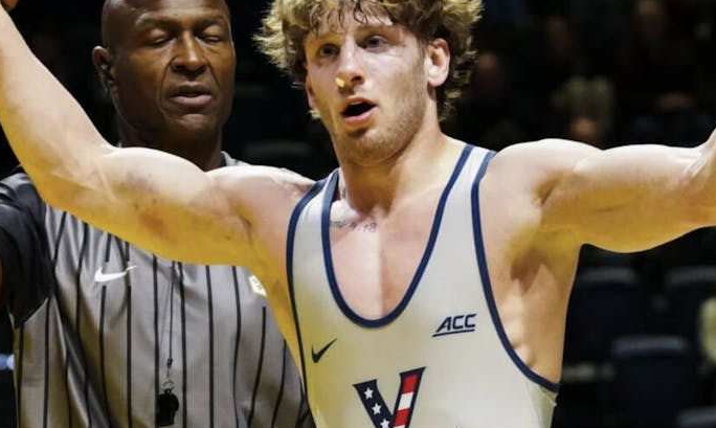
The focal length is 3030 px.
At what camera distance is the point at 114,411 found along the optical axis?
21.9ft

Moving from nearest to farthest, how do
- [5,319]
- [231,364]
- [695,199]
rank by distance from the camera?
[695,199] < [231,364] < [5,319]

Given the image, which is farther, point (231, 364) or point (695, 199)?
point (231, 364)

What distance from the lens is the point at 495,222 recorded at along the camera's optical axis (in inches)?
218

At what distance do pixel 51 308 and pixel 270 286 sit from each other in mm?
965

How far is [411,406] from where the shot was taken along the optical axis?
17.8 feet

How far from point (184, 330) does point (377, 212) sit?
111 cm

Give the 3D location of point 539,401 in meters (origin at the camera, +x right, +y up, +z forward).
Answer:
(0.33, -0.34, 5.51)

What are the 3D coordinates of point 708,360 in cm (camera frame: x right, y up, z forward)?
(192, -81, 1661)

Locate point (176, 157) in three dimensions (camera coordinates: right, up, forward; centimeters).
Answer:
(-36, 11, 602)

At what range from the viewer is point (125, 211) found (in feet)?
18.9

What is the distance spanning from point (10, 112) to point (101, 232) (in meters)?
1.32

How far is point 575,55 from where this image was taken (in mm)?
20285

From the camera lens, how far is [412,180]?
5.77 meters

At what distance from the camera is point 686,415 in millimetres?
15758

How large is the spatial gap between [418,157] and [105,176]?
23.5 inches

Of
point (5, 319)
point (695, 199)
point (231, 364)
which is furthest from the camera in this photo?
point (5, 319)

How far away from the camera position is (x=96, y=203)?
18.8ft

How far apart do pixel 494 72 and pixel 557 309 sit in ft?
43.8

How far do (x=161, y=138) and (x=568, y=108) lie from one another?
12313mm

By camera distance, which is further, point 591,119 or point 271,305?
point 591,119

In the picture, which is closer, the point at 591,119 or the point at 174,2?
the point at 174,2

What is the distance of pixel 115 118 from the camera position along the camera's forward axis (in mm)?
7567
